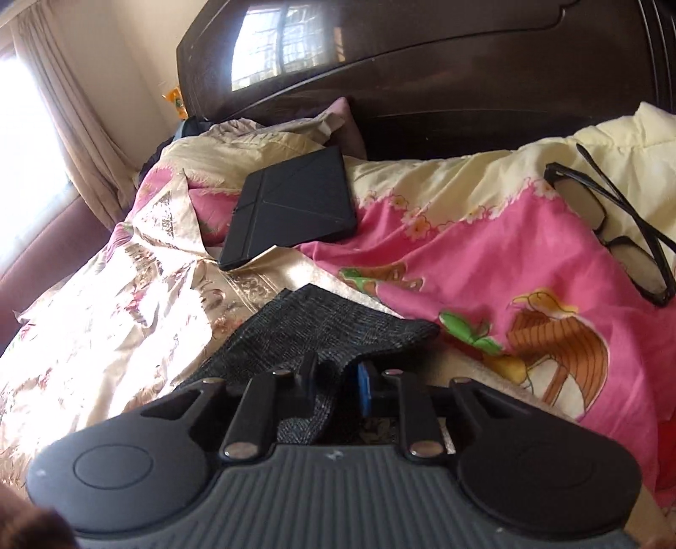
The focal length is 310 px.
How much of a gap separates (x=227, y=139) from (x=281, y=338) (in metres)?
0.599

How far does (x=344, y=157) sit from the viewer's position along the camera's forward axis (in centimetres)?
46.9

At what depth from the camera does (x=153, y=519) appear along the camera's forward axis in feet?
0.104

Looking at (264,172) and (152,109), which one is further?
(152,109)

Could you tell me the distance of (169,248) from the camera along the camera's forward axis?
18.99 inches

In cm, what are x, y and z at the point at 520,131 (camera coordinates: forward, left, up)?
(32.8, -24.8, 20.6)

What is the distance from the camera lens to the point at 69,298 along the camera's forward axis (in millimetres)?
691

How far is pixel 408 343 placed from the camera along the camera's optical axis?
148 millimetres

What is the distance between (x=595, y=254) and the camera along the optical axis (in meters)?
0.125

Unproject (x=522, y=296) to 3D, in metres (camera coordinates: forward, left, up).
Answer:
(0.143, -0.098, -0.006)

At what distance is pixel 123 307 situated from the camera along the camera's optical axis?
45.5 centimetres

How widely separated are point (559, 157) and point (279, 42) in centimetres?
60.2

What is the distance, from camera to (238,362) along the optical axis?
0.209m

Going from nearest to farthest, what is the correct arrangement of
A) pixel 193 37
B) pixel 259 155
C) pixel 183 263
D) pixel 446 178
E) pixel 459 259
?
pixel 459 259 → pixel 446 178 → pixel 183 263 → pixel 259 155 → pixel 193 37

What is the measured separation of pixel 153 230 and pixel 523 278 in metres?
0.589

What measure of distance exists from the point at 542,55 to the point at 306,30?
42.7 cm

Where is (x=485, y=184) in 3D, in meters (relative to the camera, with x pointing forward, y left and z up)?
(0.243, -0.133, 0.089)

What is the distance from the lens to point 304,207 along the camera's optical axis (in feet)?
1.182

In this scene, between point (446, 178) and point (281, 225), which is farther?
point (281, 225)

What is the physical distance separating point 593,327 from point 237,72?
3.019 feet

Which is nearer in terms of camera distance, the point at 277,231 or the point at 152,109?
the point at 277,231

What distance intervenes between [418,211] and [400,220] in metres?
0.019

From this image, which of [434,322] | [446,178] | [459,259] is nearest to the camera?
[434,322]
